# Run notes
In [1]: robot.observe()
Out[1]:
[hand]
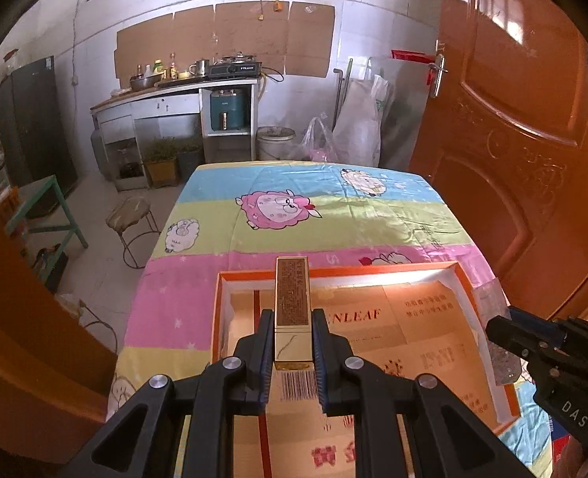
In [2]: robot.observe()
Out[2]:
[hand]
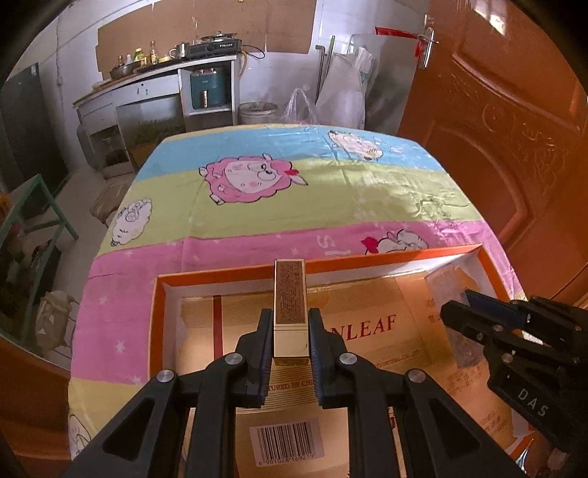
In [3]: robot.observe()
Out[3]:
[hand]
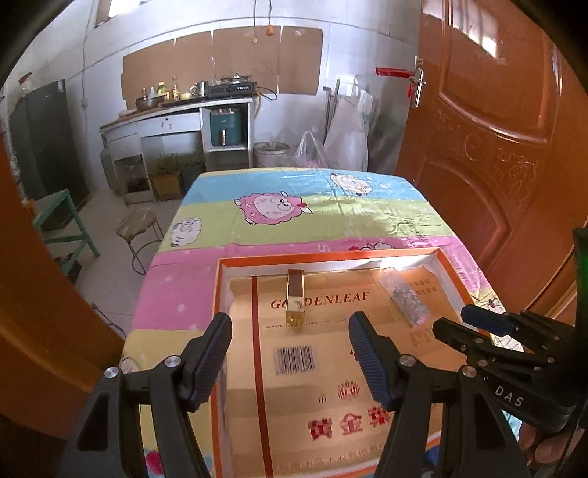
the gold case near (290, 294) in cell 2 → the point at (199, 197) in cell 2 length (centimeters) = 17.6
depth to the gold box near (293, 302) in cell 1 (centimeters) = 11.4
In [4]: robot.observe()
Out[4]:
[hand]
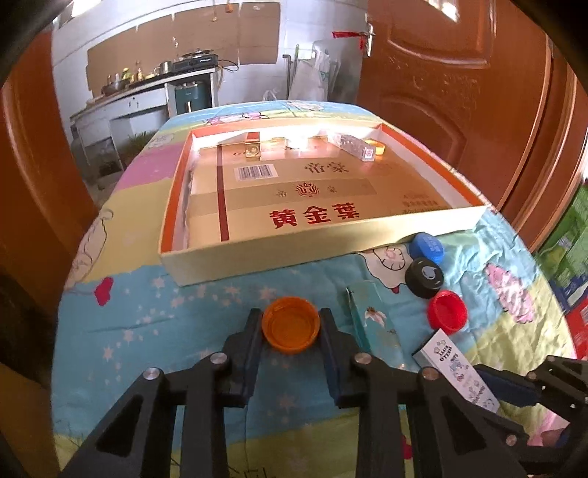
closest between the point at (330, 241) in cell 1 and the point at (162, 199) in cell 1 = point at (330, 241) in cell 1
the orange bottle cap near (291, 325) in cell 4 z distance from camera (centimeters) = 11.7
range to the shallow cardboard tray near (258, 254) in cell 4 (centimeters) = 13.3
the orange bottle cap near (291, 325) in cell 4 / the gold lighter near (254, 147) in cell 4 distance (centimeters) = 20.3
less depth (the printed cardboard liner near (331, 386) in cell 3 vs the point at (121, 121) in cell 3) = printed cardboard liner near (331, 386) in cell 3
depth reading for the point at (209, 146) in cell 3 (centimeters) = 141.0
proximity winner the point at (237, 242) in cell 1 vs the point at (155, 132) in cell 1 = point at (237, 242) in cell 1
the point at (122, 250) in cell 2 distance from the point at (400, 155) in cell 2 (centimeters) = 43.3
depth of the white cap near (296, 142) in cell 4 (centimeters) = 26.4
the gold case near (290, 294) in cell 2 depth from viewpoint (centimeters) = 11.9
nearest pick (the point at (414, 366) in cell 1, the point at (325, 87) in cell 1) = point at (414, 366) in cell 1
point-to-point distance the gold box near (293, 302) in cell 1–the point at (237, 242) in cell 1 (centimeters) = 21.9
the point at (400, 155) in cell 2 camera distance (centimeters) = 34.1
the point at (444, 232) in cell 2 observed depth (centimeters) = 23.4
